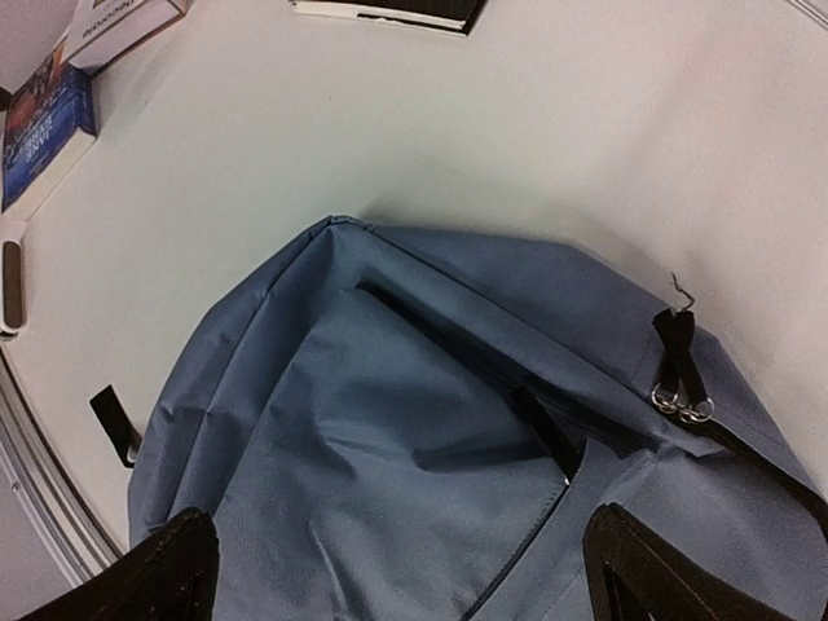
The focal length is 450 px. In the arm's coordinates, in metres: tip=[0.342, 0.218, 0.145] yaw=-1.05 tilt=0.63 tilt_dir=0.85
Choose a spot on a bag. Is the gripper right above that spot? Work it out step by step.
Bag: pixel (428, 439)
Where the gripper would land: (463, 453)
Offset right in the image ≈ -0.016 m
Offset up in the image ≈ 0.007 m
Image right, in the arm's axes = (cos(yaw), sin(yaw)) = (cos(-1.05), sin(-1.05)) = (0.498, -0.867)
Image up, in the arm's axes = (-sin(yaw), cos(yaw)) = (0.867, 0.498)
Move = offset right · image right + offset up · image up = -0.016 · (0.498, -0.867) + 0.007 · (0.867, 0.498) = (-0.002, 0.017) m
Target = tip + move = (0.342, 0.218) + (-0.002, 0.017) = (0.340, 0.235) m
Length of the move = √((-0.002)² + 0.017²) = 0.017 m
Lined up (within 0.02 m)? 0.017 < 0.02, so yes
